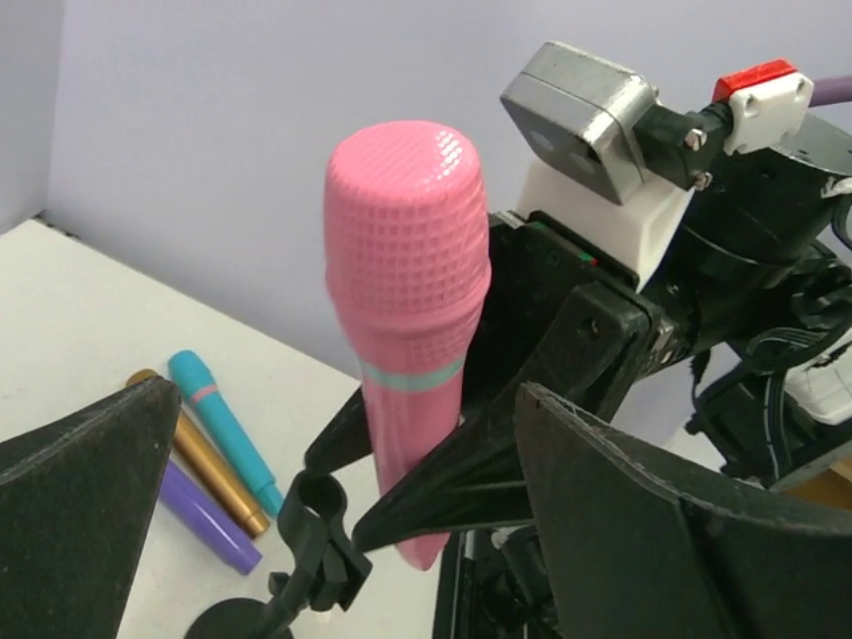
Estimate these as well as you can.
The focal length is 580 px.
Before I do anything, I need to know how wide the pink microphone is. approximately 1.5 inches
